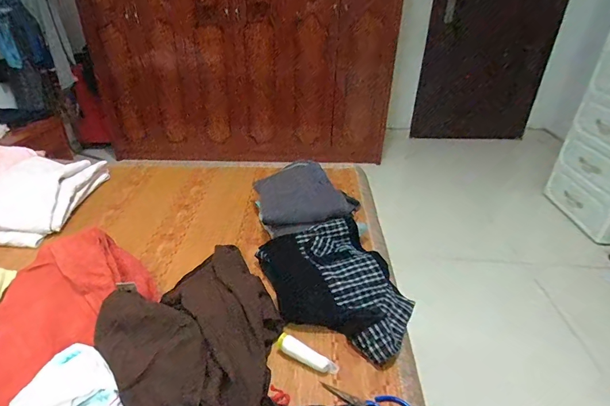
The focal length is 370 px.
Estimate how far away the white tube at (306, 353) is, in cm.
82.3
